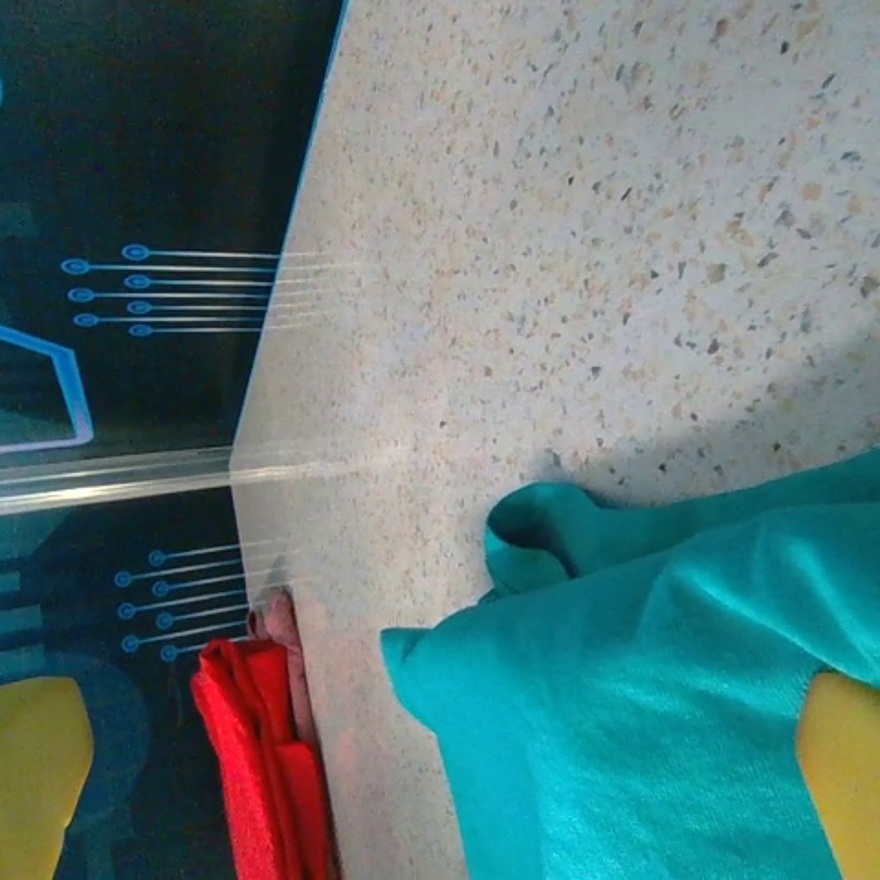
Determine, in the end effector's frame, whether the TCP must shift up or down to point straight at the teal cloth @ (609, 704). down
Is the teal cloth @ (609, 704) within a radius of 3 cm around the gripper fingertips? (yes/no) no
